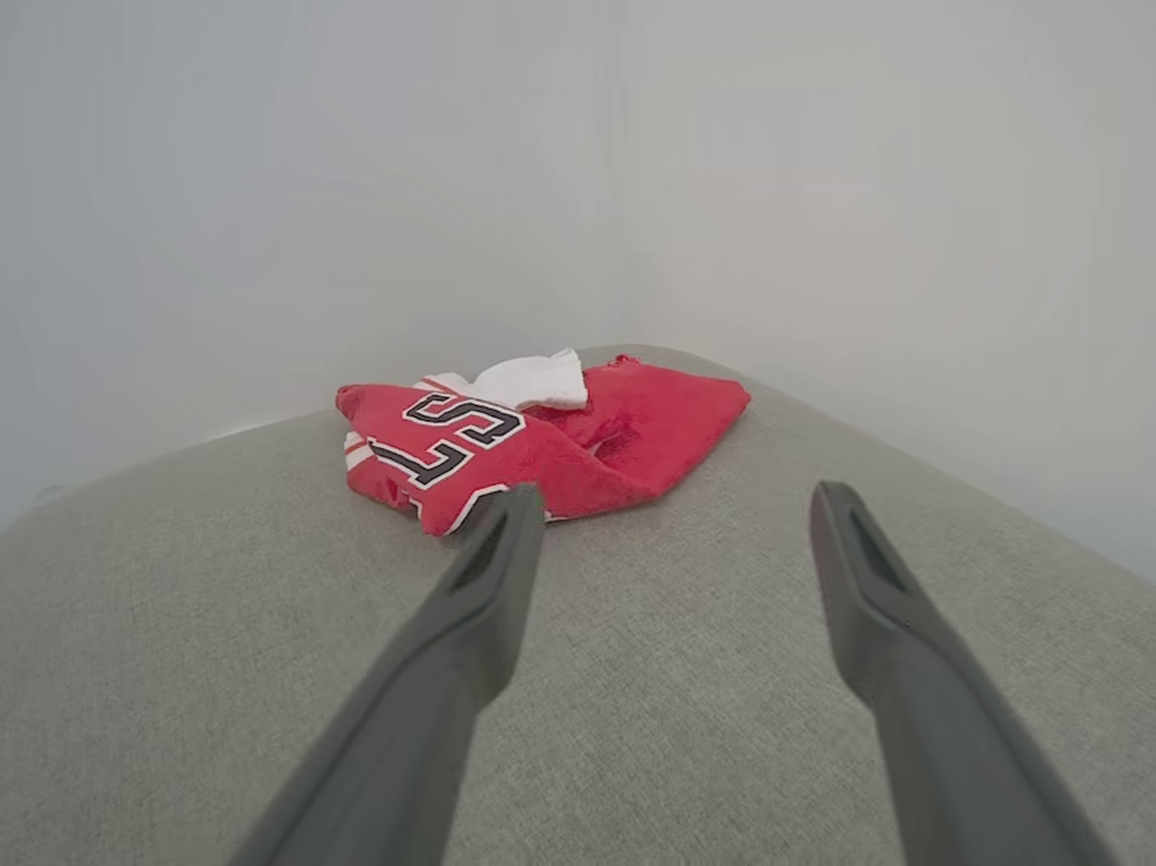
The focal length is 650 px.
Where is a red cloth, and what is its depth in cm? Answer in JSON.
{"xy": [442, 447], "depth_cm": 32.1}
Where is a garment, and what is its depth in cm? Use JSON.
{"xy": [531, 381], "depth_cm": 39.4}
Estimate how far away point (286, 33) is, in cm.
69.7
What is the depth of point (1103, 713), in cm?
24.9
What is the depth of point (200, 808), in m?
0.21
